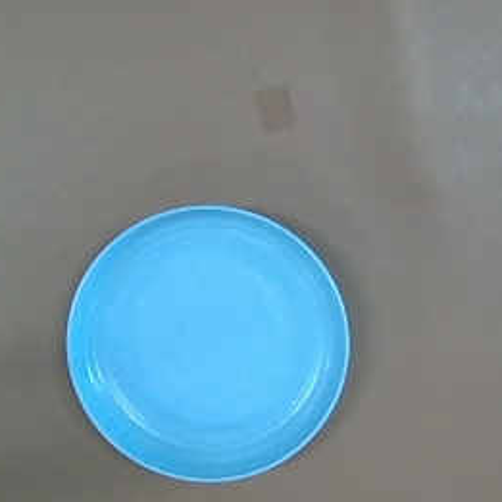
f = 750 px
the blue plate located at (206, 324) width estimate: 198 mm.
